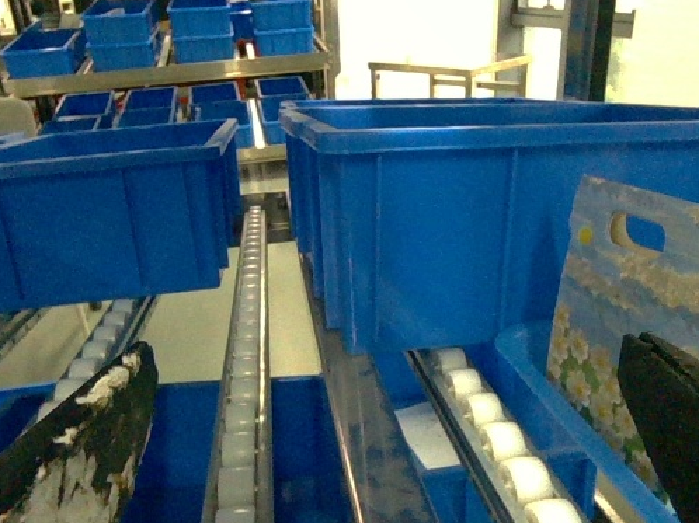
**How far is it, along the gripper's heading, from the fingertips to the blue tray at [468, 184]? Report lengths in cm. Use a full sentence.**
The gripper's remaining advance to be level with the blue tray at [468, 184] is 28.7 centimetres.

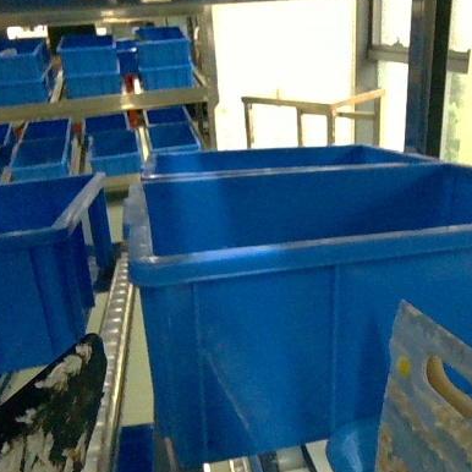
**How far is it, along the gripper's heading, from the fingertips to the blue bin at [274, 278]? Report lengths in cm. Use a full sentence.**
The gripper's remaining advance to be level with the blue bin at [274, 278] is 19.9 centimetres.

